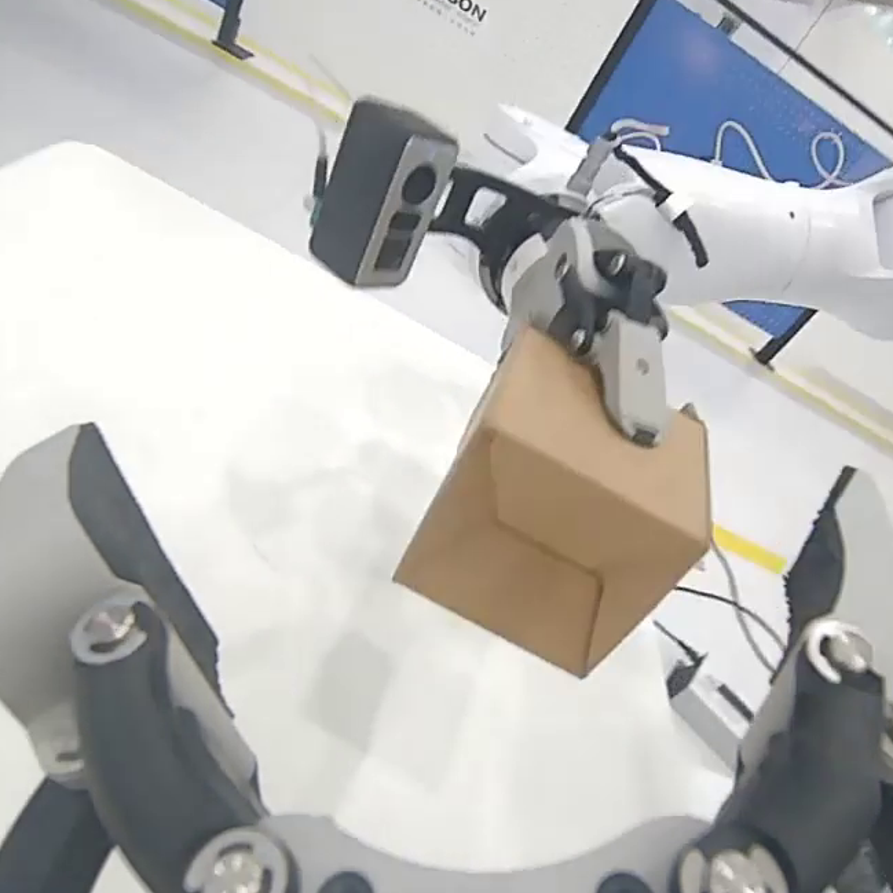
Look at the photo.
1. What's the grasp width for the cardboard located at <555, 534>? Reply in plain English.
0.08 m or so.
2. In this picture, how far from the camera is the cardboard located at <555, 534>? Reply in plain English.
About 0.21 m from the camera.
